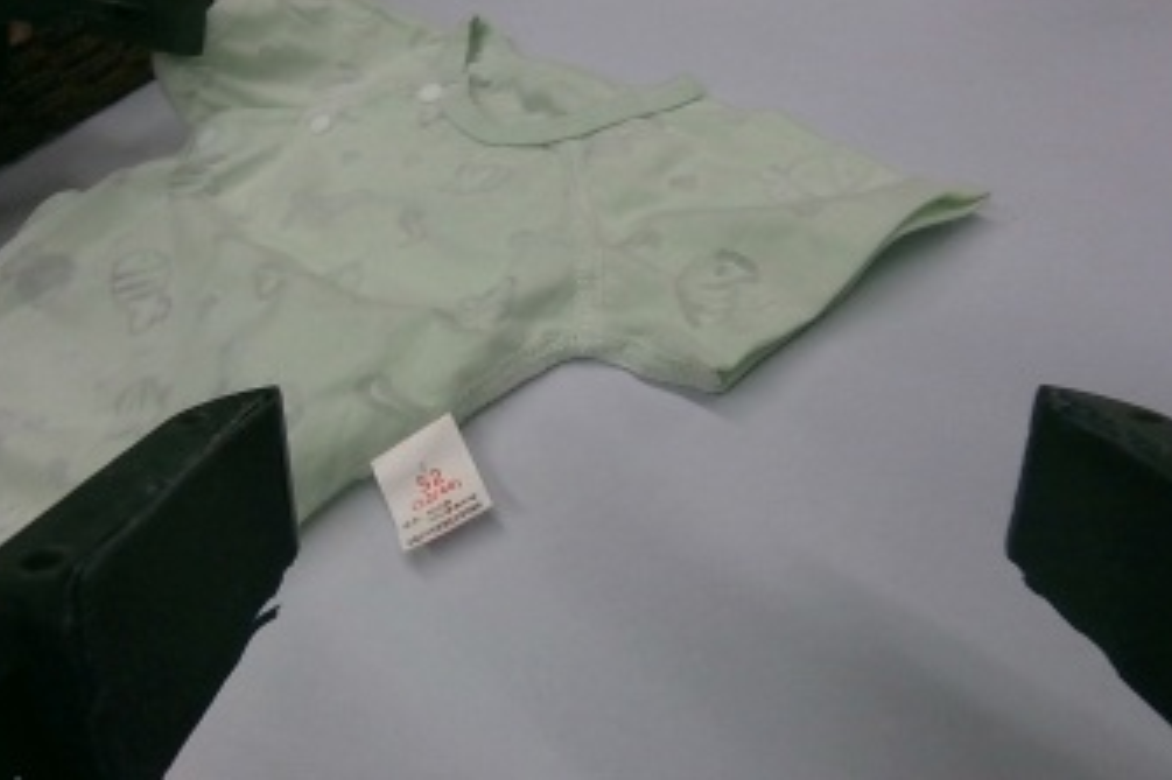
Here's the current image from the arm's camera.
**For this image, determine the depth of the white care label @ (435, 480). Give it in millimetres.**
Close to 163 mm.

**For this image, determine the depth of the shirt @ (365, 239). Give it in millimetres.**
Close to 226 mm.

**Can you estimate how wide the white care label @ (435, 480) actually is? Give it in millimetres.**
21 mm wide.

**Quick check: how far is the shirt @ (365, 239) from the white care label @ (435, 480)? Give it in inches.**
The distance is about 3.7 in.

